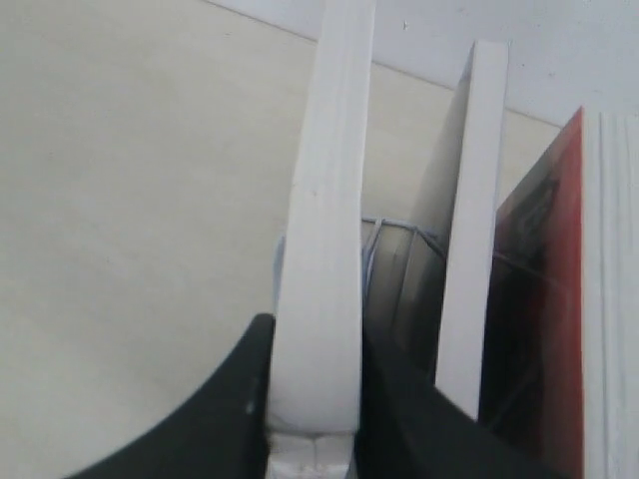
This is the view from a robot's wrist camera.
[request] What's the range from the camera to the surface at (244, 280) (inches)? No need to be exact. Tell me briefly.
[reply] Estimated at 14 inches.
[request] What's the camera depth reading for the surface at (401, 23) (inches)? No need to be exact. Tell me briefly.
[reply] About 15 inches.
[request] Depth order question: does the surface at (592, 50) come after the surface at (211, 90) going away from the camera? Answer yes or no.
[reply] no
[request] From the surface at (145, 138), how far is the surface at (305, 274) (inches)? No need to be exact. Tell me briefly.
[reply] Best guess: 14 inches.
